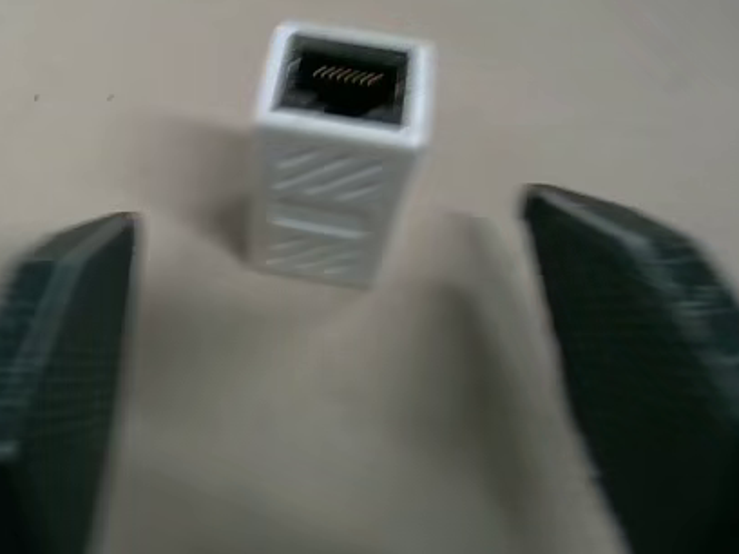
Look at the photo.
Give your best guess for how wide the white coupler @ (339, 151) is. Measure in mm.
19 mm
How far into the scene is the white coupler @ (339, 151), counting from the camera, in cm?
8.4 cm
